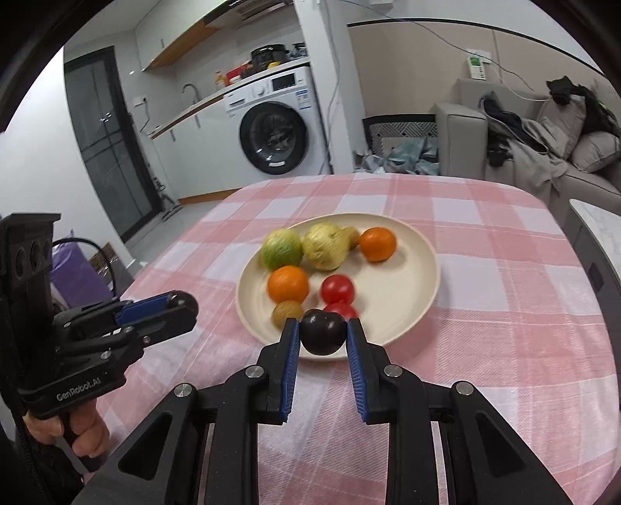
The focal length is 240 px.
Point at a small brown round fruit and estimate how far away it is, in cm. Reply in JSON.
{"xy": [285, 309], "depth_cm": 19.0}
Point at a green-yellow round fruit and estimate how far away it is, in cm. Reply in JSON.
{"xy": [281, 249], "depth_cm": 23.6}
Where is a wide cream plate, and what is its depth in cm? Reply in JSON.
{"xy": [395, 290], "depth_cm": 21.5}
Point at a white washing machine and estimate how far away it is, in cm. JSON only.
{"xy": [276, 125], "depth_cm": 136.3}
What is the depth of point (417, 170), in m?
1.38
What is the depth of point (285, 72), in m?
0.97
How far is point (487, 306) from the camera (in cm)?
17.7
